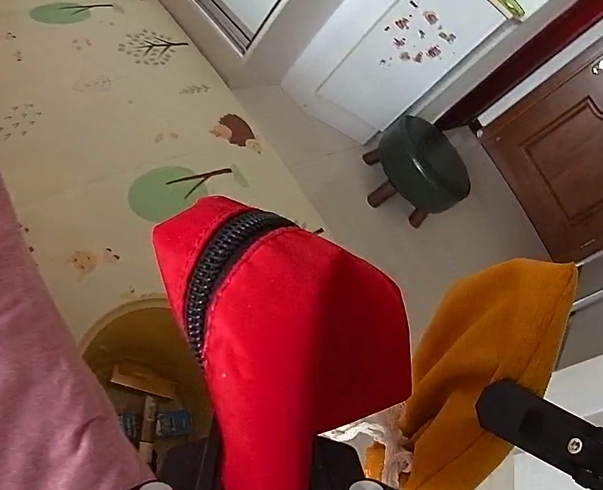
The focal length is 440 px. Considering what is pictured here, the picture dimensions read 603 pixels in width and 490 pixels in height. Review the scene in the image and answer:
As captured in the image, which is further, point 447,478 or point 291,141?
point 291,141

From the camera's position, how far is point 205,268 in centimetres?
10.1

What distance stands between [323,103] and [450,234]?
702 mm

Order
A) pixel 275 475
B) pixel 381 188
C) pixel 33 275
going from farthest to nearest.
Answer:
pixel 381 188, pixel 33 275, pixel 275 475

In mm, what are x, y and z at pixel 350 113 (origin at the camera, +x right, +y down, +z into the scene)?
(175, -458, 1487)

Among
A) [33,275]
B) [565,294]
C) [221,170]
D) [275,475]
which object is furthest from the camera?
[221,170]

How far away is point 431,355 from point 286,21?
4.047ft

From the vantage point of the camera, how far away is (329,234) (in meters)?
1.264

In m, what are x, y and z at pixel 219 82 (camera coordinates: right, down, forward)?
(-0.247, -0.520, 1.321)

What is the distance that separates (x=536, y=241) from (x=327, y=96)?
5.035ft

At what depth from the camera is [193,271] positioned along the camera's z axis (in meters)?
0.102

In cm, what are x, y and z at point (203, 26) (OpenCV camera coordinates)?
(-30.1, -72.8, 131.2)

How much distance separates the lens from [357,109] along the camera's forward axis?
57.74 inches

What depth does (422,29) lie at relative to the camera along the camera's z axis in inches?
46.43

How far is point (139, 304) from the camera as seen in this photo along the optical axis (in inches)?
22.78

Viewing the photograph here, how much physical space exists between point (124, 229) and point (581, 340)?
1.620 meters

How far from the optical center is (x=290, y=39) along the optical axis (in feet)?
4.237

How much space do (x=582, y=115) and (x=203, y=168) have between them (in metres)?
1.963

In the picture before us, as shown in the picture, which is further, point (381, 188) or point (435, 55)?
point (381, 188)

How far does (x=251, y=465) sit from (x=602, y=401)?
158.8 cm

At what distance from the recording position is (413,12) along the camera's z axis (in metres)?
1.140

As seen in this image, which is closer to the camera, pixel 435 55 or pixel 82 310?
pixel 82 310

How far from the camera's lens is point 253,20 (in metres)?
1.246
